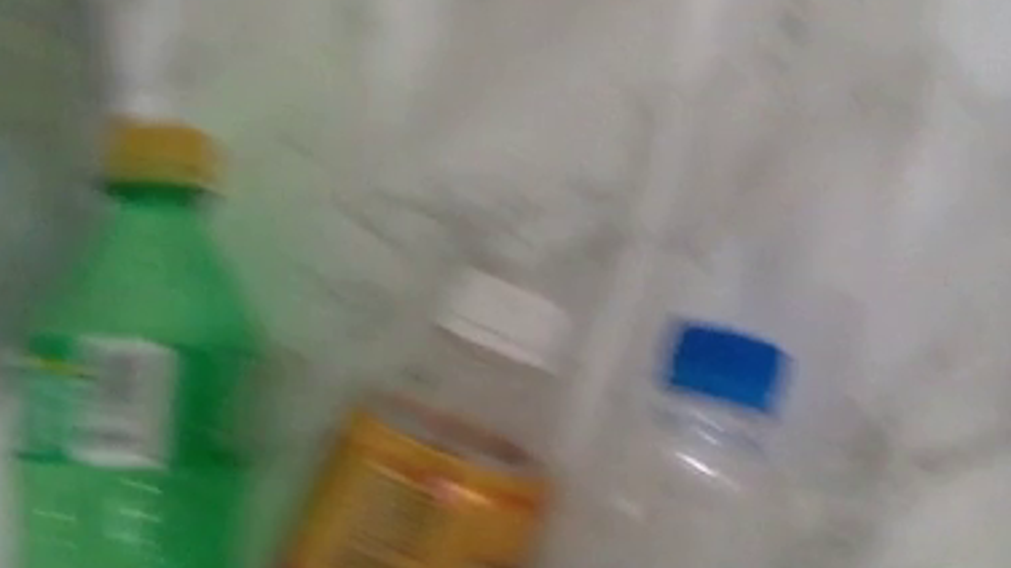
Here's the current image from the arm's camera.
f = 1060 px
(1) I'm curious how long the white label at pixel (130,371) is. In cm, please. Roughly is fine. Spell it out.
Solution: three centimetres
(2) Give me the width of the white label at pixel (130,371), please. In cm, please. Roughly is fine. Spell it out.
Solution: two centimetres
(3) How far into the scene is the white label at pixel (130,371), counting from the camera in cm? Roughly is fine. Spell it out.
Solution: twenty-six centimetres
